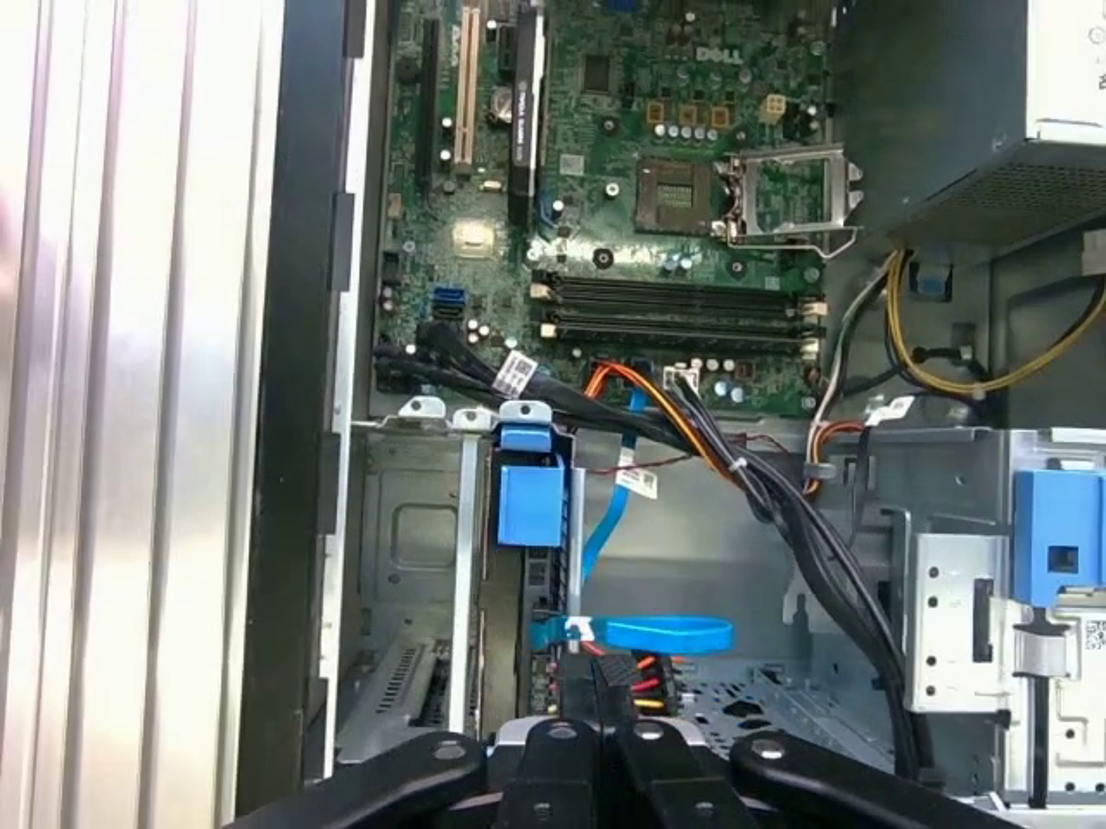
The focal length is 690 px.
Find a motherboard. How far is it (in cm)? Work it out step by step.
Pixel: (619, 180)
Endpoints: (387, 187), (846, 213)
Apparent span = √((846 - 387)² + (213 - 187)²) = 460 px
Physical span ≈ 24.5 cm
Depth = focal length · physical span / apparent span = 690 · 24.5 / 460 = 36.8 cm
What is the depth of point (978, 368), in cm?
39.6
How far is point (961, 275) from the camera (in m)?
0.401
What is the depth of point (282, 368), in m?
0.207
